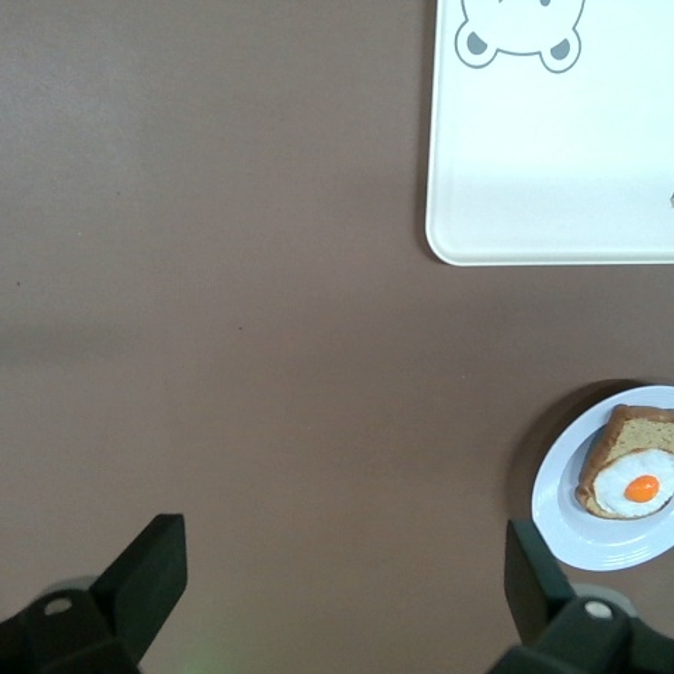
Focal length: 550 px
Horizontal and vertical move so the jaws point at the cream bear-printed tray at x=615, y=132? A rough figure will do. right 21 cm, up 21 cm
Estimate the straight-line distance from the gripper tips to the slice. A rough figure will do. 44 cm
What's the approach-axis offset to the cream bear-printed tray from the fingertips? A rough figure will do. 31 cm
